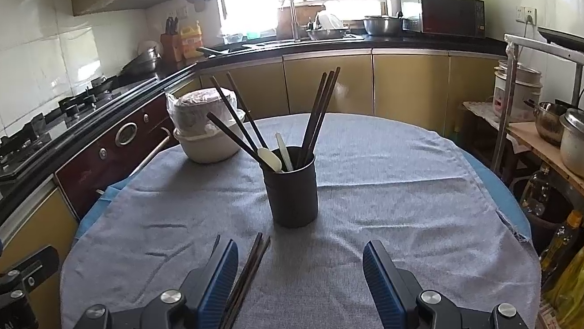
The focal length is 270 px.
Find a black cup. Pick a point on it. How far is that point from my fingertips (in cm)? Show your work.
Where the fingertips would meet: pixel (300, 247), depth ≈ 12.9 cm
Black cup: pixel (292, 192), depth ≈ 37.8 cm
Ahead = object depth - fingertip depth = 37.8 - 12.9 = 24.9 cm
Right of the fingertips ≈ -0.9 cm
Down from the fingertips ≈ -0.8 cm
Total distance = √(ahead² + right² + down²) = √(24.9² + (-0.9)² + (-0.8)²) = 24.9 cm
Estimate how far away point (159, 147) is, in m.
0.828
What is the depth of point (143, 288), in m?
0.324
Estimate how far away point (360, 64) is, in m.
1.195
